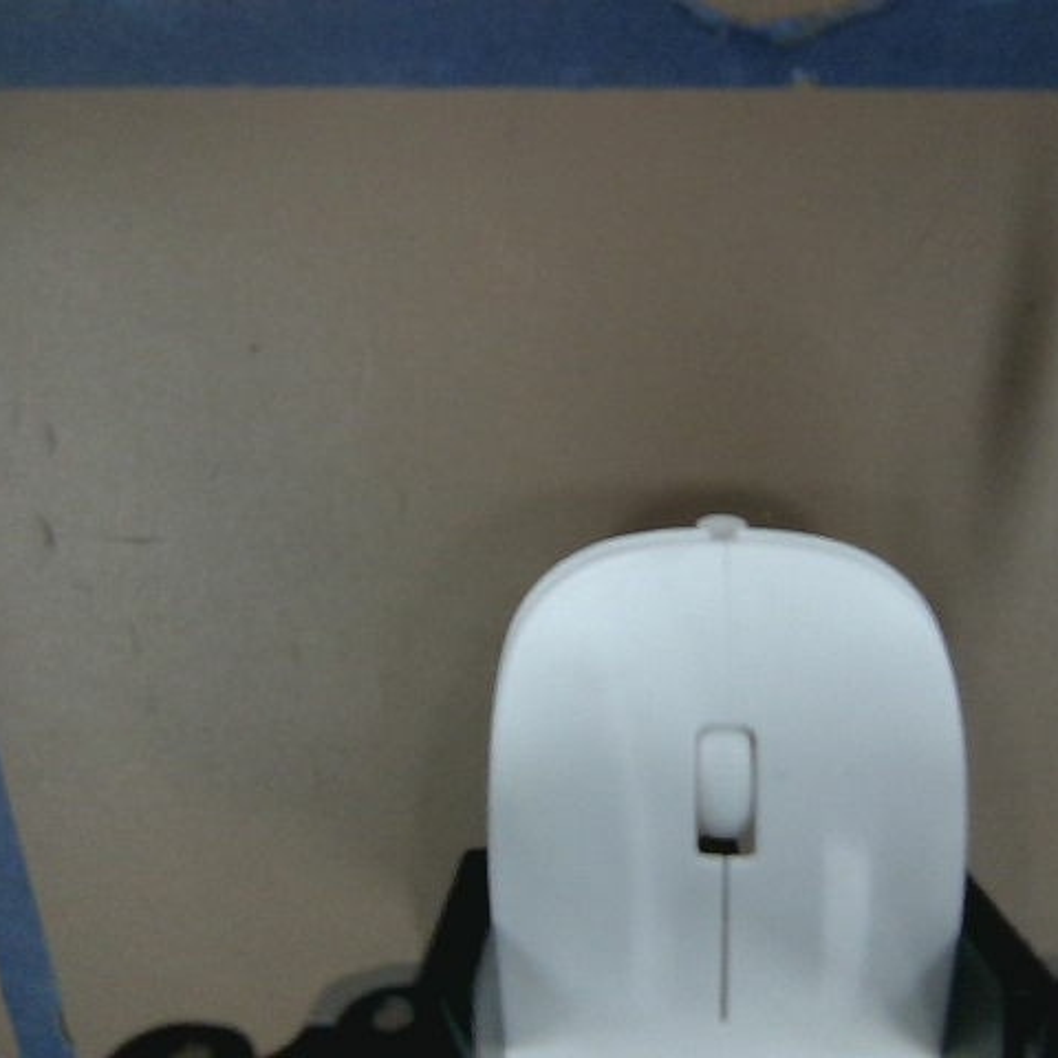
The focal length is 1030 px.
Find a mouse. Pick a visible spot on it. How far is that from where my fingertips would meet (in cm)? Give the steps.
Where the fingertips would meet: pixel (705, 898), depth ≈ 16.0 cm
Mouse: pixel (726, 743), depth ≈ 12.0 cm
Forward = object depth − fingertip depth = 12.0 − 16.0 = -4.0 cm
Right of the fingertips ≈ -0.1 cm
Down from the fingertips ≈ -3.2 cm
Straight-line distance = √(forward² + right² + down²) = √((-4.0)² + (-0.1)² + (-3.2)²) = 5.1 cm
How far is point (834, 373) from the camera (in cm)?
12.5
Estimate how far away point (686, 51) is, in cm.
11.3
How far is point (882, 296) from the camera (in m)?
0.121
